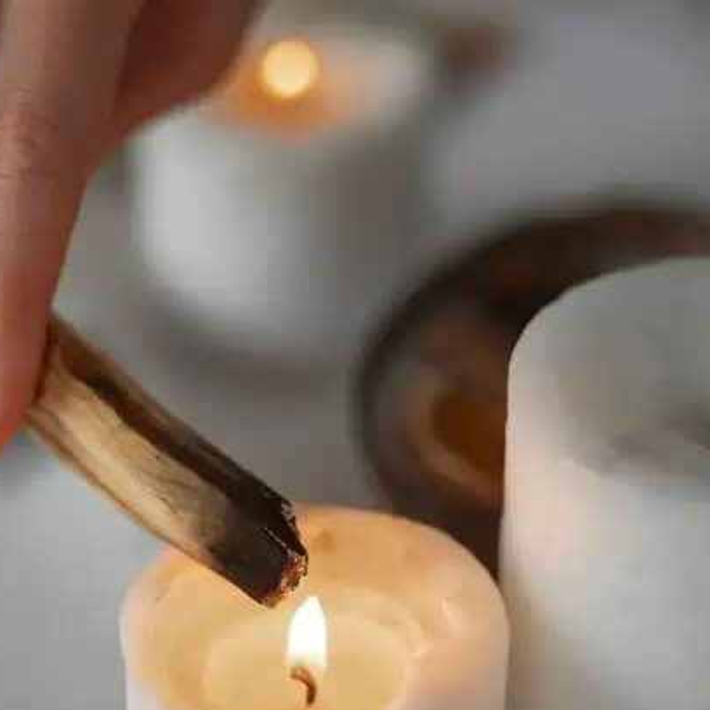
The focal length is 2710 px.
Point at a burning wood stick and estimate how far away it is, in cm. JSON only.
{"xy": [160, 469], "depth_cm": 46.0}
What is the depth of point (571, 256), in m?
0.62
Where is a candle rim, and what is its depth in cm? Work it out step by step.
Location: (308, 516)
Opposite edges: (124, 658), (502, 603)
Size in the image = sqrt((502 - 124)**2 + (658 - 603)**2) = 382 px
Physical size ~ 6.8 cm
Distance from the camera = focal length * physical size / size in the image = 2710 * 6.8 / 382 = 48.2 cm
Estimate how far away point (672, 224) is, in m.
0.62
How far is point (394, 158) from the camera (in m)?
0.65
